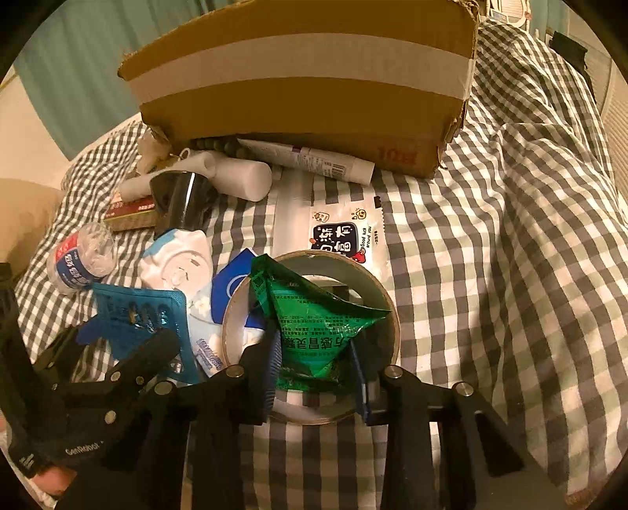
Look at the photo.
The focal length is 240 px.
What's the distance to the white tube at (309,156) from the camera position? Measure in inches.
6.8 inches
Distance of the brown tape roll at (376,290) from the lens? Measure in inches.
4.7 inches
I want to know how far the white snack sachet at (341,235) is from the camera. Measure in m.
0.158 metres
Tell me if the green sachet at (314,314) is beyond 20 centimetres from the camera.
no
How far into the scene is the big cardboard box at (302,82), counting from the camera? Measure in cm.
12.0 centimetres
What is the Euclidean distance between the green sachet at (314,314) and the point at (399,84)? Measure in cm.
13.7 centimetres
